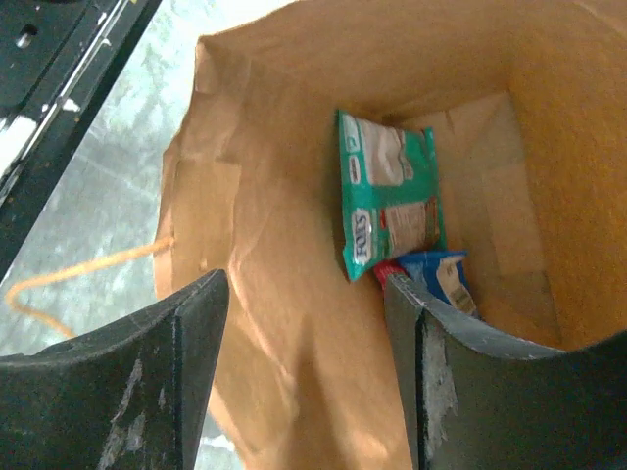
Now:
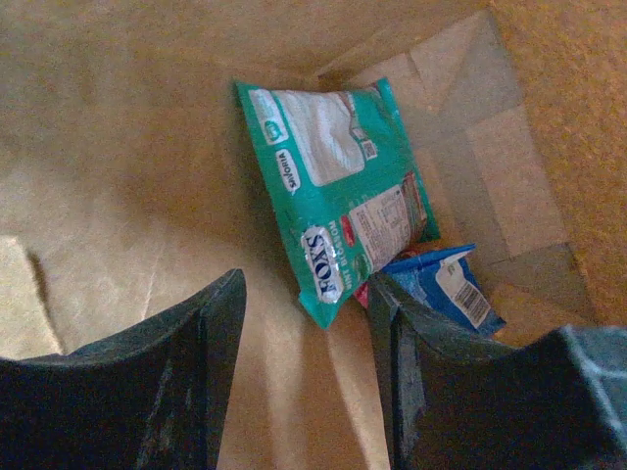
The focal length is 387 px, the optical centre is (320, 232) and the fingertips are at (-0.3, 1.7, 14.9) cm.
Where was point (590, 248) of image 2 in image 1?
[560, 277]
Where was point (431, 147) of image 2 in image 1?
[453, 181]
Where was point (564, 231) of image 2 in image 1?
[543, 262]
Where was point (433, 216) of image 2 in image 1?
[444, 234]
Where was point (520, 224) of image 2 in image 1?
[511, 251]
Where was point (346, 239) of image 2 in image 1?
[380, 224]
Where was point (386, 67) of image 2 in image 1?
[431, 118]
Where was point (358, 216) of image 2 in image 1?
[391, 213]
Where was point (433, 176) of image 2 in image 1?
[450, 203]
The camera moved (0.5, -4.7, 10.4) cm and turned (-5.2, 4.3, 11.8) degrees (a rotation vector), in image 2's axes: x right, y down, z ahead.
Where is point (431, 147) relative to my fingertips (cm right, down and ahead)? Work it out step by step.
Match in image 1: (453, 181)
Lens distortion: small
Without the rotation = (453, 181) rotated by (5.2, -4.3, -11.8) degrees = (407, 123)
Shift in x = 407 − 431 = -24 px
Pixels from centre = 407 − 320 = 87 px
Depth = (focal length × move right − pixels from centre × move ahead) ÷ shift = (387 × 0.5 − 87 × 10.4) ÷ (-24) = (193.5 − 904.8) ÷ (-24) = -711.3 ÷ (-24) = 29.6 cm
Right of the camera = (x − centre x) × depth ÷ focal length = (431 − 320) × 29.6 ÷ 387 = 8.5 cm
Down from the camera = (y − centre y) × depth ÷ focal length = (147 − 232) × 29.6 ÷ 387 = -6.5 cm
Offset = (right, down, depth) − fingertips = (8.5, -6.5, 29.6) − (-0.3, 1.7, 14.9) = (8.8, -8.2, 14.7) cm
Would closing now pinch that exact spot? no
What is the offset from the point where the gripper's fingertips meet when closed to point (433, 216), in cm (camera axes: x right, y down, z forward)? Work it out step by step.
Match in image 1: (444, 234)
Lens distortion: small
Without the rotation = (444, 234) rotated by (5.2, -4.3, -11.8) degrees = (408, 177)
Shift in y = 177 − 216 = -39 px
Pixels from centre = 177 − 232 = -55 px
Depth = (focal length × move down − pixels from centre × move ahead) ÷ shift = (387 × (-4.7) − (-55) × 10.4) ÷ (-39) = (-1818.9 − (-572)) ÷ (-39) = -1246.9 ÷ (-39) = 32.0 cm
Right of the camera = (x − centre x) × depth ÷ focal length = (433 − 320) × 32.0 ÷ 387 = 9.3 cm
Down from the camera = (y − centre y) × depth ÷ focal length = (216 − 232) × 32.0 ÷ 387 = -1.3 cm
Offset = (right, down, depth) − fingertips = (9.3, -1.3, 32.0) − (-0.3, 1.7, 14.9) = (9.6, -3.0, 17.1) cm
Would closing now pinch that exact spot? no
